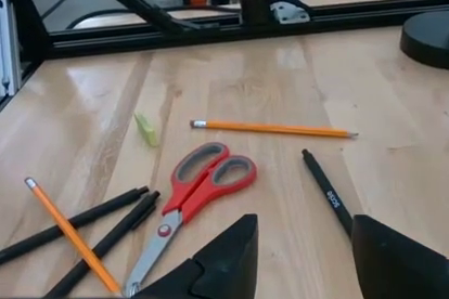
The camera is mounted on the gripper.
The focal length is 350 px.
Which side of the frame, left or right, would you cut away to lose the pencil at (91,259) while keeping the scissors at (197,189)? left
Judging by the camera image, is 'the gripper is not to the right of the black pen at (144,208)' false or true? false
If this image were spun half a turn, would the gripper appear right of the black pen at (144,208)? no
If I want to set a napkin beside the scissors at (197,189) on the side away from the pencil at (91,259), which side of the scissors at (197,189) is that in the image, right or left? right
